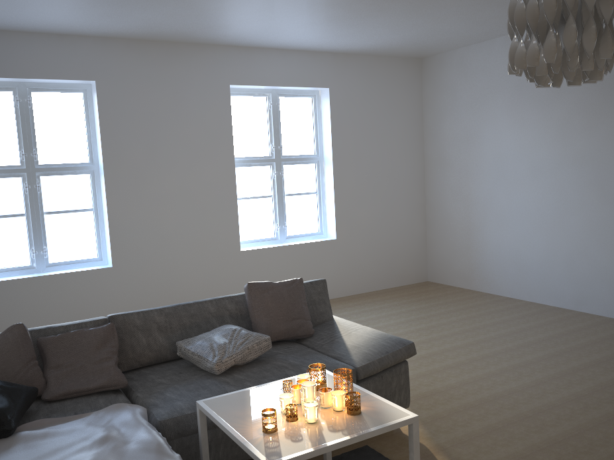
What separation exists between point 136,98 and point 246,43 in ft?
4.05

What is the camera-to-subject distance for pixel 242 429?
2.30 metres

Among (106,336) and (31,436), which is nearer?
(31,436)

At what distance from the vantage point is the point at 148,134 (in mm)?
5624

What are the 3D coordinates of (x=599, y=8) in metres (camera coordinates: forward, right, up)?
(1.70, 0.85, 0.64)

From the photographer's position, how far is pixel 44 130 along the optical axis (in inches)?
213

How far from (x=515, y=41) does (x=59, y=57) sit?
14.7 feet

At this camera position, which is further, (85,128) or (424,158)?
(424,158)

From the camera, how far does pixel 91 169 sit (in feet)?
18.3

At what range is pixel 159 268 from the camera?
5756 mm

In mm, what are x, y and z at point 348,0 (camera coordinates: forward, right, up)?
(4574, 319, 1778)

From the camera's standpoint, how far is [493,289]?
6.59 m

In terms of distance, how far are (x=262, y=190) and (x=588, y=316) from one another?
3.54 m

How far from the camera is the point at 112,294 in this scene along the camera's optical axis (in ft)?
18.2

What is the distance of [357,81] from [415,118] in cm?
96

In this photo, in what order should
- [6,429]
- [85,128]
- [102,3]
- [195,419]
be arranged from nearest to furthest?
[6,429]
[195,419]
[102,3]
[85,128]

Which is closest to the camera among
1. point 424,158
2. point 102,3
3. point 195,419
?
point 195,419

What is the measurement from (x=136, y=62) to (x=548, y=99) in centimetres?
398

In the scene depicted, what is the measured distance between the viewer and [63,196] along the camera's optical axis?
551 centimetres

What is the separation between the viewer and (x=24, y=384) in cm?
289

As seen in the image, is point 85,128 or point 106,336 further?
point 85,128

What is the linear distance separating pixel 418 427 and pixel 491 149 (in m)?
4.70

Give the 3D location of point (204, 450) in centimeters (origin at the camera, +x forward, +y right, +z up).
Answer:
(262, -46, -98)
